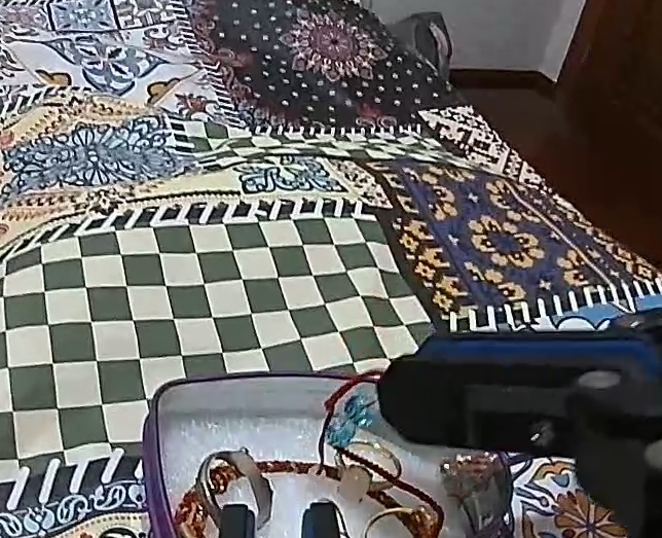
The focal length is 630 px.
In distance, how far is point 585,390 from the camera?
3.56 inches

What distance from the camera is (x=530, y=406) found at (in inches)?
3.89

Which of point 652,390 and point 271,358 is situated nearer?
point 652,390

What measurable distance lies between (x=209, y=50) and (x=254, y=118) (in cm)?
12.4

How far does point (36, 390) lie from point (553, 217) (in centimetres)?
29.4

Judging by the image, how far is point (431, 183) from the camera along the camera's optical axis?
0.339m

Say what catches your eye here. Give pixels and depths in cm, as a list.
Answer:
- patchwork bedspread (139, 311): 21.4 cm
- small pendant (463, 475): 16.2 cm
- heart-shaped tray (170, 424): 15.2 cm

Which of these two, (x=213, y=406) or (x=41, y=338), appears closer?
(x=213, y=406)

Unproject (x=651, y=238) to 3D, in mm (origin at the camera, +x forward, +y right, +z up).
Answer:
(1698, 942, 119)

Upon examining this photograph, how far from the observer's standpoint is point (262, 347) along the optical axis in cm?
22.6

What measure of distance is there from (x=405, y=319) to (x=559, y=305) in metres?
0.086

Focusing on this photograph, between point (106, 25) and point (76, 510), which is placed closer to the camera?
point (76, 510)

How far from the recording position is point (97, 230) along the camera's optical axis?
23.5cm

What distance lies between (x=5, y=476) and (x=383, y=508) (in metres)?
0.111

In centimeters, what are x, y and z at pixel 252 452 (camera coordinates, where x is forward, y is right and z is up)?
(16.1, -2.1, -4.8)

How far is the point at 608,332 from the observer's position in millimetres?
121

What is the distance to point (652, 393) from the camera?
3.28 inches

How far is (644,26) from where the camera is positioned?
5.646 ft
